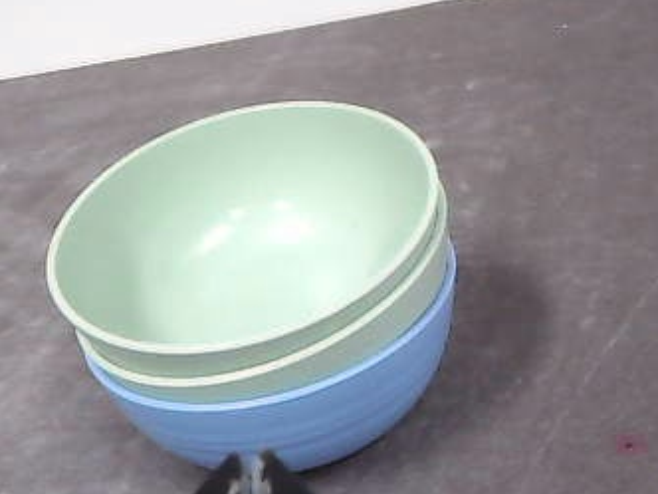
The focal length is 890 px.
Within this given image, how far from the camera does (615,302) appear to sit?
14.16 inches

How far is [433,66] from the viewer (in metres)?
0.624

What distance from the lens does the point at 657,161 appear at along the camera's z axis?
17.60 inches

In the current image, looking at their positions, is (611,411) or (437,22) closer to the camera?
(611,411)

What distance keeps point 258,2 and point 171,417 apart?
0.560 meters

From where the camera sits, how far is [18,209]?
577 mm

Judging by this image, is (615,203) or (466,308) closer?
(466,308)

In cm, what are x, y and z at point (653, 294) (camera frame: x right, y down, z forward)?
(12.5, 1.9, 36.0)

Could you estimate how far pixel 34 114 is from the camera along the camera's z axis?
2.447 ft

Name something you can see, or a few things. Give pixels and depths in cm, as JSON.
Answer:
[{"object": "stacked bowls", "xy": [266, 298], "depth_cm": 38.2}]

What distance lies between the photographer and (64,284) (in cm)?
28.9

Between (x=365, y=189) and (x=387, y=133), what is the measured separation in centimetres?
3.2

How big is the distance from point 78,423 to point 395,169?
168 millimetres

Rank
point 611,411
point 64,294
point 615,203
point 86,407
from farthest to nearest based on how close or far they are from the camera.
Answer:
1. point 615,203
2. point 86,407
3. point 611,411
4. point 64,294

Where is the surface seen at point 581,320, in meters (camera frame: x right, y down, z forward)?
(0.097, 0.029, 0.355)

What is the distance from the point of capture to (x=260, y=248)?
385 mm

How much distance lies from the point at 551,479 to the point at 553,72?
0.341 m

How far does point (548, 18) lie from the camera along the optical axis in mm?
654
